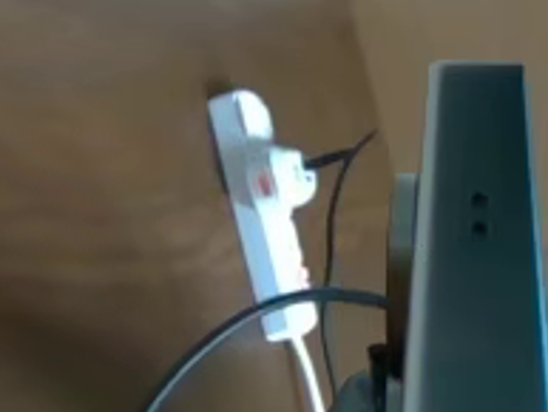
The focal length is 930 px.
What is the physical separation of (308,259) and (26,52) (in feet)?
1.218

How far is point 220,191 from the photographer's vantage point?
78.2 cm

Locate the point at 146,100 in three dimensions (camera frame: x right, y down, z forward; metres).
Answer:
(-0.091, -0.080, 0.722)

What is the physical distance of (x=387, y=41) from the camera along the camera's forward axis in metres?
1.186

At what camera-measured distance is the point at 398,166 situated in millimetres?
1184

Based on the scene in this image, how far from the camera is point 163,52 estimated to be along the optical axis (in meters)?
0.763

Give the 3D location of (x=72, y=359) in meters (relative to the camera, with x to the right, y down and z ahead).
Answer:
(-0.110, 0.085, 0.580)

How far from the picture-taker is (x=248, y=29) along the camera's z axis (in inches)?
36.04

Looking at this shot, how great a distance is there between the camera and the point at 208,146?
2.586 feet

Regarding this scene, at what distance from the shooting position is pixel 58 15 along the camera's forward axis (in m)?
0.653

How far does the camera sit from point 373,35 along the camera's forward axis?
1195 mm

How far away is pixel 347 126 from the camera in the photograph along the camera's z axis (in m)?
1.087

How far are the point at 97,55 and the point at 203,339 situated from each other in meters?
0.210

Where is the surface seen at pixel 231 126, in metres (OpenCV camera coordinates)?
(-0.032, -0.067, 0.788)
